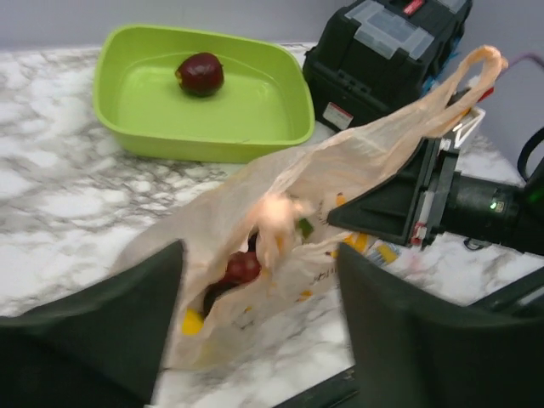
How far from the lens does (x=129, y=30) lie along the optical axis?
1.948 feet

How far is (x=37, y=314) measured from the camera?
0.235 feet

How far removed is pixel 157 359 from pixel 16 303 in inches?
15.56

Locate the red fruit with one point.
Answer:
(242,268)

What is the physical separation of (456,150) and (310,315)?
0.30 metres

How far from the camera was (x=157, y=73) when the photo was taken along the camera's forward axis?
65.4cm

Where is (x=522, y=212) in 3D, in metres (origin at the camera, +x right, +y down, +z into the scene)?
(0.198, 0.003, 0.262)

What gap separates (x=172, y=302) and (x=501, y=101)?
0.95 m

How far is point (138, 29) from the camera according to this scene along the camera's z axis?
601 mm

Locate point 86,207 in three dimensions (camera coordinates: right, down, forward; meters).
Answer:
(-0.275, 0.000, 0.483)

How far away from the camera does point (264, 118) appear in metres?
0.67

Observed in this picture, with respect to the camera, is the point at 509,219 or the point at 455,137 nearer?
the point at 509,219

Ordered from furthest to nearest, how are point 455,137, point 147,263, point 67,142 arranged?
point 67,142 → point 455,137 → point 147,263

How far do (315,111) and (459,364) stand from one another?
2.211 ft

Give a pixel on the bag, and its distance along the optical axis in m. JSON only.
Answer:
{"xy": [340, 174], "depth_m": 0.314}

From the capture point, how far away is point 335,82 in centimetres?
60.0

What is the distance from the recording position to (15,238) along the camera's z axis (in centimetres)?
43.7

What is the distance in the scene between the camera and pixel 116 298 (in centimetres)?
8.7

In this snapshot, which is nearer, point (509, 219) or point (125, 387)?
point (125, 387)
